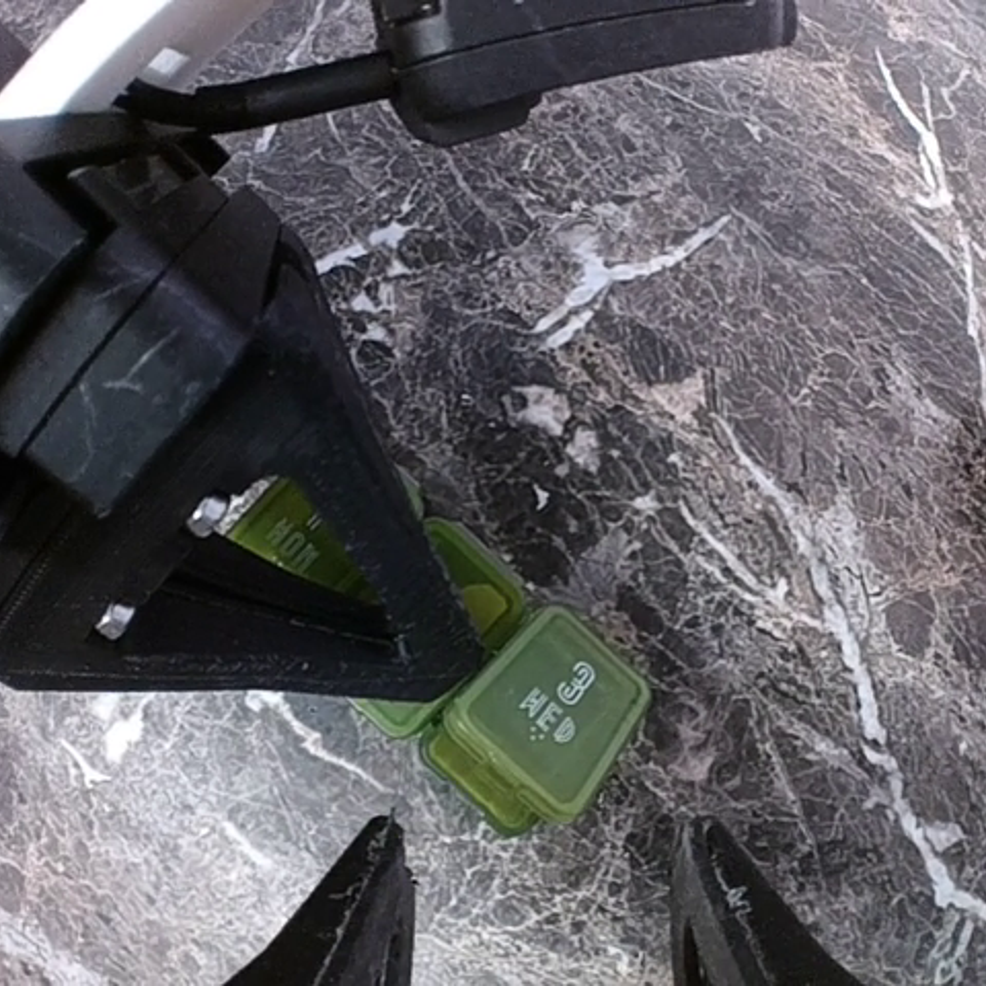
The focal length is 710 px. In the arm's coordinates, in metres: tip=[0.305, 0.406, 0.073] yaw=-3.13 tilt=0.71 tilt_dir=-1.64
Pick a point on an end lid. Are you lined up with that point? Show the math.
End lid: at (549, 711)
Where the gripper would land, going straight down: (540, 827)
Gap right in the image: about 0.001 m
Gap up in the image: about 0.020 m
Image right, in the arm's axes = (cos(yaw), sin(yaw)) = (cos(-3.13), sin(-3.13)) = (-1.000, -0.012)
Image up, in the arm's axes = (-sin(yaw), cos(yaw)) = (0.012, -1.000)
Move = gap right * image right + gap up * image up = 0.001 * (-1.000, -0.012) + 0.020 * (0.012, -1.000) = (-0.001, -0.020) m
Target = tip + move = (0.305, 0.406) + (-0.001, -0.020) = (0.304, 0.386) m
Distance to move = sqrt((-0.001)^2 + (-0.020)^2) = 0.02002 m
Lined up (within 0.02 m)? 0.02002 >= 0.02, so no
